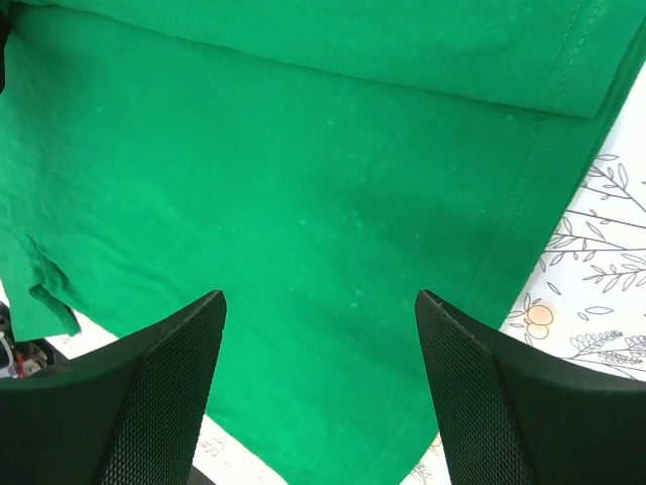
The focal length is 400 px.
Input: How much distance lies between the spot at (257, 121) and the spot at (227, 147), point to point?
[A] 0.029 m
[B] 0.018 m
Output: [A]
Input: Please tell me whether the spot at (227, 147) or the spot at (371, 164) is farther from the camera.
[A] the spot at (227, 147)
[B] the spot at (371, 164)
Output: [A]
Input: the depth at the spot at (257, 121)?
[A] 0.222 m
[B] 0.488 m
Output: [A]
